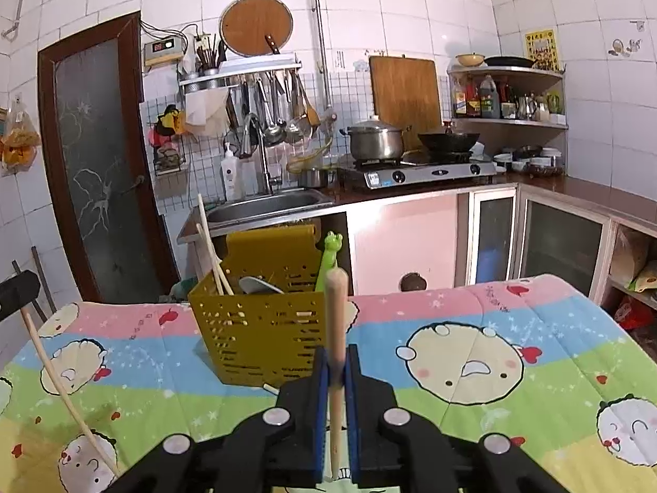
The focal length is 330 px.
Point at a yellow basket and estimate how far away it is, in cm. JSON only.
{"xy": [260, 340], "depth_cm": 32.9}
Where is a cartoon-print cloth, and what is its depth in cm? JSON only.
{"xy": [527, 361], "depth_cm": 32.1}
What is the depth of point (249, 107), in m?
1.359
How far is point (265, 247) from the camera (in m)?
0.364
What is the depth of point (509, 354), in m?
0.338
